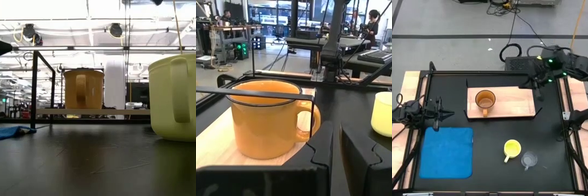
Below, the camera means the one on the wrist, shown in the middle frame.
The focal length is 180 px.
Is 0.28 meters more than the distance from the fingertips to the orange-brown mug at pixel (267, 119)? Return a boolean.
True
